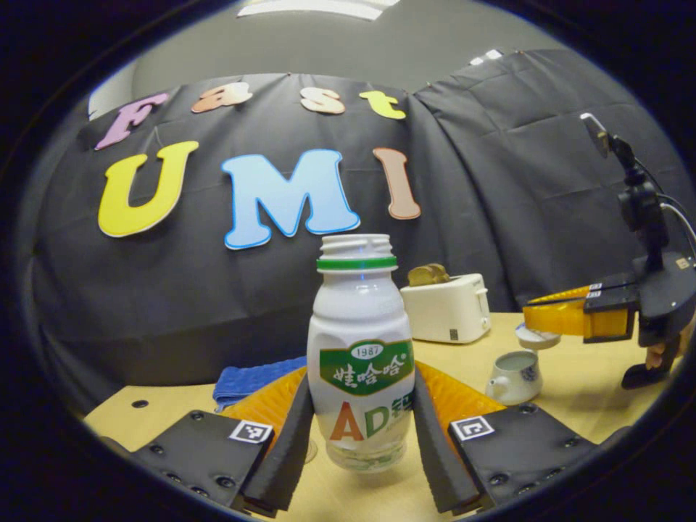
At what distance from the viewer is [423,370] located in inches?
4.64

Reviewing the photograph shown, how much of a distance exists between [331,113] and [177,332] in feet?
3.191

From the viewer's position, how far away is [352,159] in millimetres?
719

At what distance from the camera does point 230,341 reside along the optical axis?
482mm

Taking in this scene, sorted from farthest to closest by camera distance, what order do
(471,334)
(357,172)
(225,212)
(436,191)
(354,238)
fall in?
(436,191) > (357,172) > (225,212) > (471,334) > (354,238)

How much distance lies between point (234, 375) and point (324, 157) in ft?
2.457

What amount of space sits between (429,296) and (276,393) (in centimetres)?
47.8

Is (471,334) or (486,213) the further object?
(486,213)

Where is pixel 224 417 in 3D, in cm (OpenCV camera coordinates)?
(-5.1, 7.1, 6.3)

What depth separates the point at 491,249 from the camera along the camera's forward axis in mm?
755

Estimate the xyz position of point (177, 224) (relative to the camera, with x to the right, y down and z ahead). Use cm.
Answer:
(-44.0, -10.9, 47.5)

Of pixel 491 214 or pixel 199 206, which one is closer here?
pixel 199 206

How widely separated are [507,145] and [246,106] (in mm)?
1020

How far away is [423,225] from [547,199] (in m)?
0.543

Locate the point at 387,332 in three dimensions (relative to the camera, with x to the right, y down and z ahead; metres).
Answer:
(0.016, 0.034, 0.091)

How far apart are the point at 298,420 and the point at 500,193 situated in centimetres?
94.1

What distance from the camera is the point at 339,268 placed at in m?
0.096

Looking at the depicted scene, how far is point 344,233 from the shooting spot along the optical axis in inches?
25.51

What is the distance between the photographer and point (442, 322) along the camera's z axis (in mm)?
492

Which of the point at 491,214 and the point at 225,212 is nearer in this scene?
the point at 225,212

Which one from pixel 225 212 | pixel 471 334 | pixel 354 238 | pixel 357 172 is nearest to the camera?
pixel 354 238

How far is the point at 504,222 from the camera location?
27.25 inches

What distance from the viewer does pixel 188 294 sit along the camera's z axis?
0.459 m
